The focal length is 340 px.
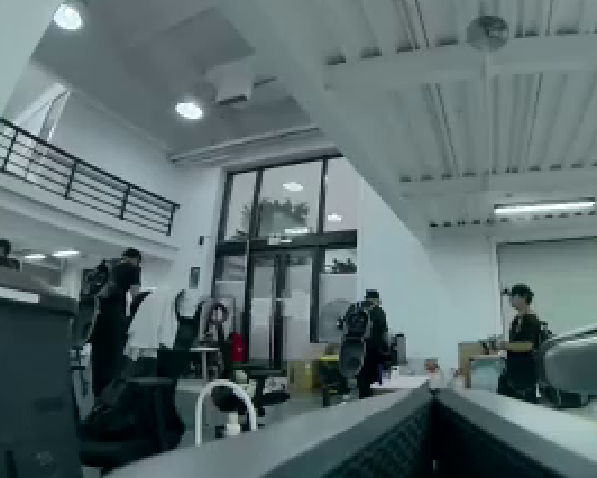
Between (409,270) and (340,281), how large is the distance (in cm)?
130.6

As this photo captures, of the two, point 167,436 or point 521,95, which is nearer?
point 167,436

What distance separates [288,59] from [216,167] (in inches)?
243.23

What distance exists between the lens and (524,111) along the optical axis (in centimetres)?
206.9

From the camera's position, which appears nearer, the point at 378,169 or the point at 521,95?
the point at 521,95

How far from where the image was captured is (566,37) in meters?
1.307

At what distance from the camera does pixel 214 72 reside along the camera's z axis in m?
5.994

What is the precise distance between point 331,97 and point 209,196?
229.54 inches

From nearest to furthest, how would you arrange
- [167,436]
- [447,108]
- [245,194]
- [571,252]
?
[167,436], [447,108], [571,252], [245,194]

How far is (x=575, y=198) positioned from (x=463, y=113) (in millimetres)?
1878

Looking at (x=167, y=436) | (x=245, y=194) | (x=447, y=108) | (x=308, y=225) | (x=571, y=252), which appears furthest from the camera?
(x=245, y=194)

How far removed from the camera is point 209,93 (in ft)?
20.949

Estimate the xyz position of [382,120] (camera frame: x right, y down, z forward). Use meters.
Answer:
(0.616, -0.944, 2.534)

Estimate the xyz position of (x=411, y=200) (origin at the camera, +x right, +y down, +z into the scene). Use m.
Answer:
(1.317, -0.462, 3.869)

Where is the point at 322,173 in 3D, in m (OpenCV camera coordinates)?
(0.422, -1.264, 6.655)

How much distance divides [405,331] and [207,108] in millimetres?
5495

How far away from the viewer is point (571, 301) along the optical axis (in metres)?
3.811

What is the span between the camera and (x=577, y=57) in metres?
1.264

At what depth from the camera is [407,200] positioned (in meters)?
3.775

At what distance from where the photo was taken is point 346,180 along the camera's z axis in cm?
636.2

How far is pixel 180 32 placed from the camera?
517.3 centimetres

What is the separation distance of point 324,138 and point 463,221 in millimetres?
3119

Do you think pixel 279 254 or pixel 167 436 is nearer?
pixel 167 436
